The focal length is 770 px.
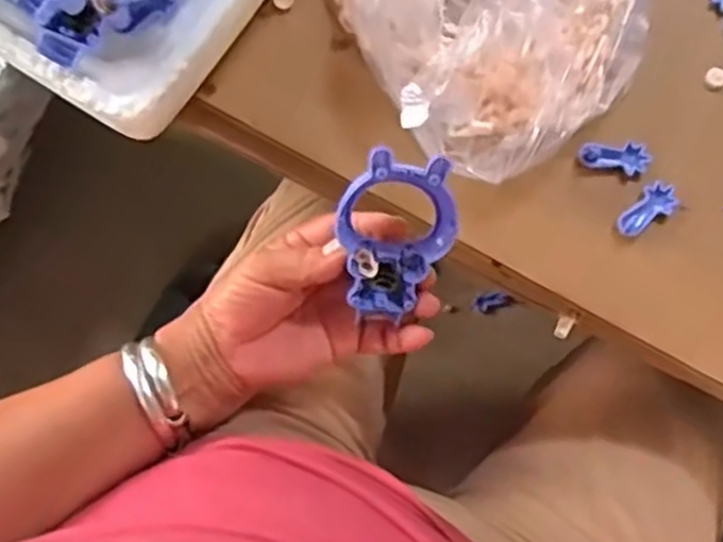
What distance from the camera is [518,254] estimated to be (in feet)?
1.43

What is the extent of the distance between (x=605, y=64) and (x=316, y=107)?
17.0cm

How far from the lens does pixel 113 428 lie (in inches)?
15.18

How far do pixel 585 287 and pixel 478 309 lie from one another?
0.46 meters

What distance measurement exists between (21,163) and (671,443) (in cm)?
72.1

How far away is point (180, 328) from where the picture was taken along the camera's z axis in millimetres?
417

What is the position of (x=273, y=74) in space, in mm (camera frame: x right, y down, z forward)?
(-53, -118, 465)

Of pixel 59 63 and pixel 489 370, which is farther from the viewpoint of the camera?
pixel 489 370

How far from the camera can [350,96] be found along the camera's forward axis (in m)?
0.47

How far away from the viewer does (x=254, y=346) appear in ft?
1.37

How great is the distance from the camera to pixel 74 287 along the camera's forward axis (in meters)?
0.96

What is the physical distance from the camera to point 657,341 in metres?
0.44

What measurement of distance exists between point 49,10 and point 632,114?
1.076 feet

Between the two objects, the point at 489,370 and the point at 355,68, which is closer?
the point at 355,68

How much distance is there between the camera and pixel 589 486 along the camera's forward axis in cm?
45.4

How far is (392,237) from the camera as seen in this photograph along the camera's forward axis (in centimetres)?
41.3

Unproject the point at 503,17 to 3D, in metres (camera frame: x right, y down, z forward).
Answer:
(0.078, -0.139, 0.425)

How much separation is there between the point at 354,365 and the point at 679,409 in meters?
0.21

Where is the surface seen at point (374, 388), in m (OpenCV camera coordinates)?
(0.009, 0.079, 0.521)

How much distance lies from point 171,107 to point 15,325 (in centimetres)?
60.7

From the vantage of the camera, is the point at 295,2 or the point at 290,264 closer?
the point at 290,264

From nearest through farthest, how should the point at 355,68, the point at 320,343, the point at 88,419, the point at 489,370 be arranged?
the point at 88,419 < the point at 320,343 < the point at 355,68 < the point at 489,370

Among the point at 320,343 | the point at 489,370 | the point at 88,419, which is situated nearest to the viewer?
the point at 88,419
